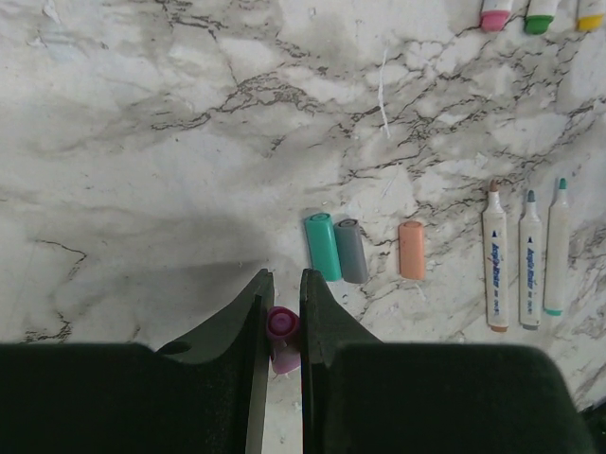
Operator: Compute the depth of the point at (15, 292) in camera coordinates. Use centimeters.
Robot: 12.3 cm
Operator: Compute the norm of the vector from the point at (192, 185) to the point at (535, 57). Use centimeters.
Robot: 21.3 cm
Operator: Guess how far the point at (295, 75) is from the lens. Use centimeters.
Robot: 15.0 cm
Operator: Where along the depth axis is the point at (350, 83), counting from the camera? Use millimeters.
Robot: 163 mm
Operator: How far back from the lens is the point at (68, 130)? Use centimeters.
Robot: 11.8 cm
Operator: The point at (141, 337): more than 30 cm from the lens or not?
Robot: No
